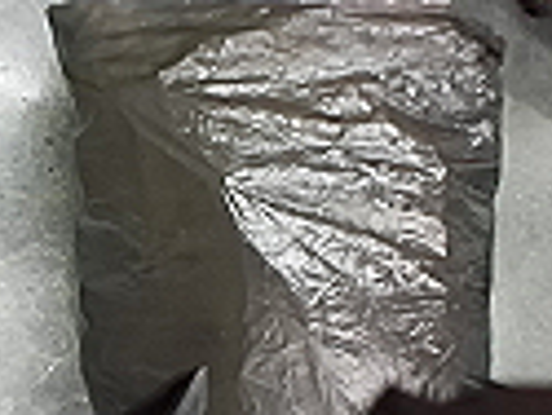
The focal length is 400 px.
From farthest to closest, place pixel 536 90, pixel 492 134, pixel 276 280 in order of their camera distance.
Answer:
pixel 536 90, pixel 492 134, pixel 276 280

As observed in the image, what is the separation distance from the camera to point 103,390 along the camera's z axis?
0.790ft

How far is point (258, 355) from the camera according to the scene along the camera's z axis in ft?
0.614

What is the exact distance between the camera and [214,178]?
0.186 meters

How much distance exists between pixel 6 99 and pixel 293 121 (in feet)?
0.774

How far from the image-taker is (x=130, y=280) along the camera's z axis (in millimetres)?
217

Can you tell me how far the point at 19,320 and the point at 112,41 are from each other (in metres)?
0.224

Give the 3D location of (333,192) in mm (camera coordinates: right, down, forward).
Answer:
(28, -8, 198)

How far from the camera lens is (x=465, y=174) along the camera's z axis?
0.231 m

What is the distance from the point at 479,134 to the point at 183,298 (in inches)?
7.49

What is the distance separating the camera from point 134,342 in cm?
22.2

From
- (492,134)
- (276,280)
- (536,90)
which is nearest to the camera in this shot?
(276,280)

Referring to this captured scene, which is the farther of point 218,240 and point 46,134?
point 46,134

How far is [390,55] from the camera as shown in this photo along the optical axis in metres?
0.215

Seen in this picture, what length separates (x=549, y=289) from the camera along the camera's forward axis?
81.4 cm

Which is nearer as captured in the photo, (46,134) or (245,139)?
(245,139)

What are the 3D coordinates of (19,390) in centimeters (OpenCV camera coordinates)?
(-19.2, 13.8, 29.3)

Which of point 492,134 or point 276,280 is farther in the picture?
point 492,134

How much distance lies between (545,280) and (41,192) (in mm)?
881

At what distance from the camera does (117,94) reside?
19.3cm

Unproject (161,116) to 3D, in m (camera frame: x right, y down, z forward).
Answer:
(-0.055, -0.043, 0.188)

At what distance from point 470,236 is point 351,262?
0.082 metres

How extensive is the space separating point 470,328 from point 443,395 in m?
0.043
